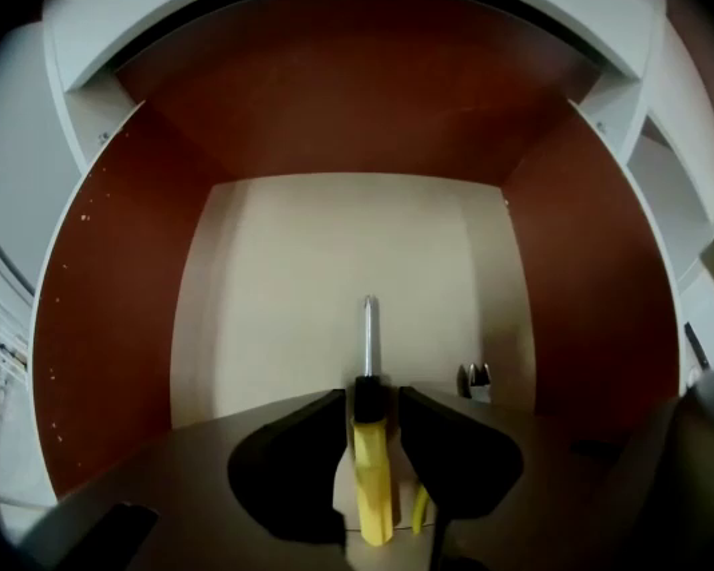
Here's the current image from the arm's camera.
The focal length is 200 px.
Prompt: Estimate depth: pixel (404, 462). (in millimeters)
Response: 95 millimeters

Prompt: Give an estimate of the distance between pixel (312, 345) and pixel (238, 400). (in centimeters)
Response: 6.5 centimeters

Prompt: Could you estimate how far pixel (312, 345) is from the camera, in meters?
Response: 0.121 meters

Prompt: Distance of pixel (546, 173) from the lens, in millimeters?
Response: 95 millimeters

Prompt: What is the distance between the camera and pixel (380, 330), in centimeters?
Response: 12.0 centimeters

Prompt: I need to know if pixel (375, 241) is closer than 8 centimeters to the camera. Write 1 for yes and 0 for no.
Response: 0

